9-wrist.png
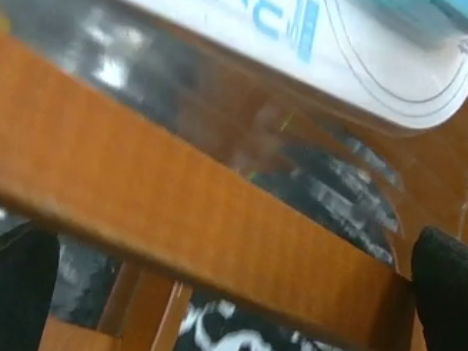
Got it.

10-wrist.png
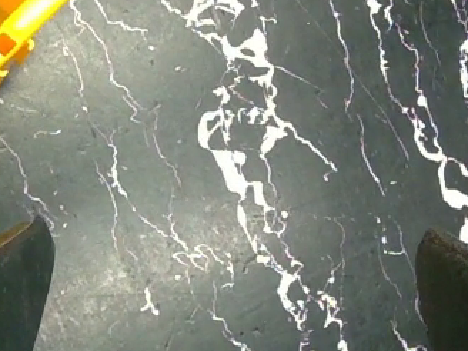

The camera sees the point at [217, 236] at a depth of 34 cm.
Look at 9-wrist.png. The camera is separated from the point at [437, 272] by 13 cm.
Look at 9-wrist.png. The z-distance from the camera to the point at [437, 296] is 13 cm.
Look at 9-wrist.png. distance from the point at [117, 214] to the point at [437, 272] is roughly 7 cm
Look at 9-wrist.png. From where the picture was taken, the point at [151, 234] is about 10 cm away.
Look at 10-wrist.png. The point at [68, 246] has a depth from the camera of 31 cm.
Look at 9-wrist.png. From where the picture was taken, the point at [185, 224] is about 10 cm away.
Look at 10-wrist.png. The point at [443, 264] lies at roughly 13 cm from the camera.
